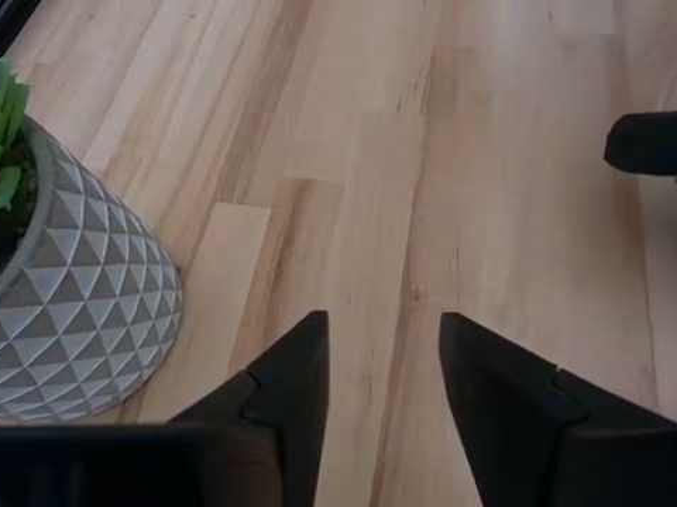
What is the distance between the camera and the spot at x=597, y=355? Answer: 24.4 cm
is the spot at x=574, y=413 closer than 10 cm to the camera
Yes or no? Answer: yes
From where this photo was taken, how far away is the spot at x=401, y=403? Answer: 24.5 cm
